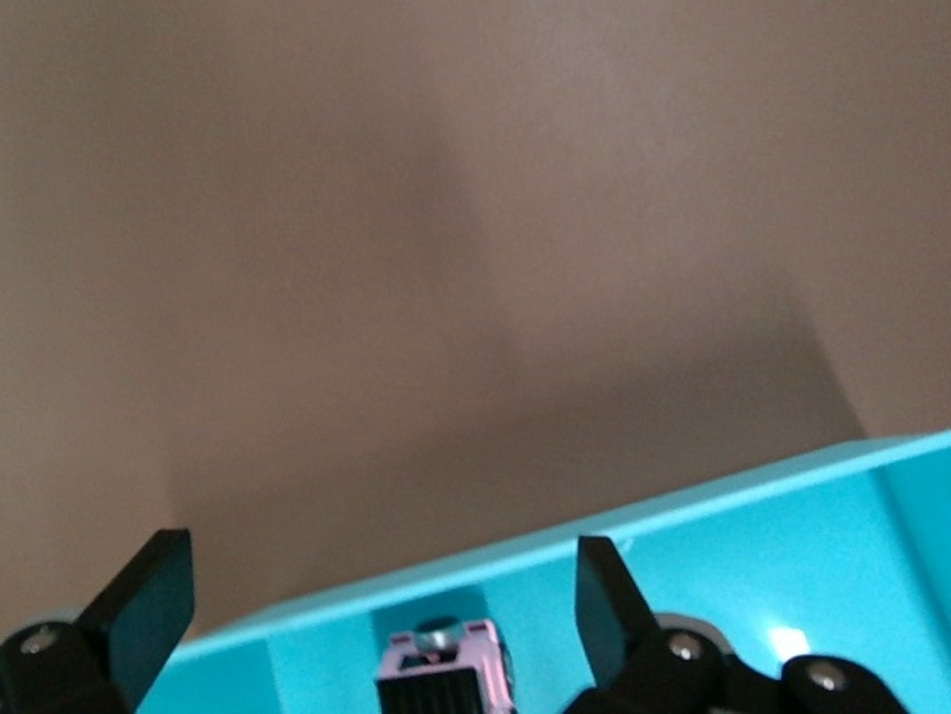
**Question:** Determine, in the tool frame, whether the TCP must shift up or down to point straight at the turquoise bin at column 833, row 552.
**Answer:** Down.

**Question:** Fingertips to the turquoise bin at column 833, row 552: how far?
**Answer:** 22.1 cm.

